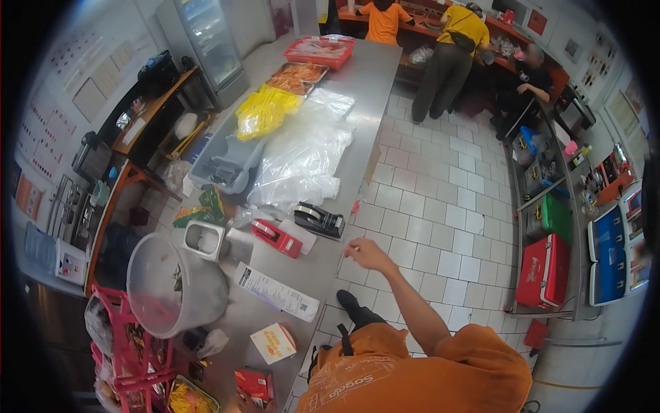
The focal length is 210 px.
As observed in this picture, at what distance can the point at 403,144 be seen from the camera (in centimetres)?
183.3

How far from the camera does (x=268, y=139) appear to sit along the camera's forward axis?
0.80m

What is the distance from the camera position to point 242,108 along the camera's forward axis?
801mm

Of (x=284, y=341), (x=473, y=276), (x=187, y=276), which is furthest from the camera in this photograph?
(x=473, y=276)

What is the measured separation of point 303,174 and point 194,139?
198.2 centimetres

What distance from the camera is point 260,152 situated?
767 mm

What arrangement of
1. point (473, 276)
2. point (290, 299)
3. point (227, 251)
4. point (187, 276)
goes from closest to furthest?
1. point (187, 276)
2. point (290, 299)
3. point (227, 251)
4. point (473, 276)

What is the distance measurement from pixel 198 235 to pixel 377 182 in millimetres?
1378

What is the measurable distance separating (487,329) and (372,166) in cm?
120.2

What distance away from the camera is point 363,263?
0.50 metres

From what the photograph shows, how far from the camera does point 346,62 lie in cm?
111.0

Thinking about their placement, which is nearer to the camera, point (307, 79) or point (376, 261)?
point (376, 261)

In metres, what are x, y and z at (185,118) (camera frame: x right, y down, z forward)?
(-1.688, -0.939, 1.807)

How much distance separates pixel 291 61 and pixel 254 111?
0.55 m

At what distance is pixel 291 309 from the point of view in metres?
0.59

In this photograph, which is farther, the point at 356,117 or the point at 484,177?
the point at 484,177

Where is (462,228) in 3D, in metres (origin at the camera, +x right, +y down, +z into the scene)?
(1.056, 0.215, 1.518)

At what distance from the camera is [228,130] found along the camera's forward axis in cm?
84.0

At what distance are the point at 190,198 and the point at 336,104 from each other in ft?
5.04

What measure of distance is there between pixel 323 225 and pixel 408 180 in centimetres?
129.7

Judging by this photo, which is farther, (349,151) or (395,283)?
(349,151)

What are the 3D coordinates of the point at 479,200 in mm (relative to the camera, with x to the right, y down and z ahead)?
(1326, -15, 1626)

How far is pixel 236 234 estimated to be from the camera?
2.299 ft
